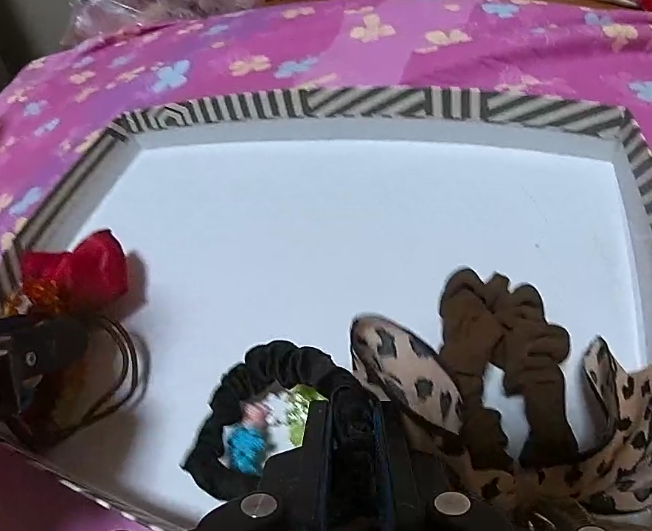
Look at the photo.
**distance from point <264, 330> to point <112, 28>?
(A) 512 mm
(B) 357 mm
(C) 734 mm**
(C) 734 mm

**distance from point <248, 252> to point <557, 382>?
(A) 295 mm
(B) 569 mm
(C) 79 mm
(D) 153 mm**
(D) 153 mm

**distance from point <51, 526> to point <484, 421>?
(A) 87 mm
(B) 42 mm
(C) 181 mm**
(C) 181 mm

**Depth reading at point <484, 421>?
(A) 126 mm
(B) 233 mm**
(A) 126 mm

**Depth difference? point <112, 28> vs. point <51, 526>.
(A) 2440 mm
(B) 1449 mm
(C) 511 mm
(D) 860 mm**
(C) 511 mm

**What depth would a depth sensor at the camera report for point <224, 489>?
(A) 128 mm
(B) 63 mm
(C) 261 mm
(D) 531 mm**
(A) 128 mm

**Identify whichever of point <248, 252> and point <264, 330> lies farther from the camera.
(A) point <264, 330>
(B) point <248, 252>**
(B) point <248, 252>

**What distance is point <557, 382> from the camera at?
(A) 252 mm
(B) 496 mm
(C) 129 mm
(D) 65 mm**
(C) 129 mm

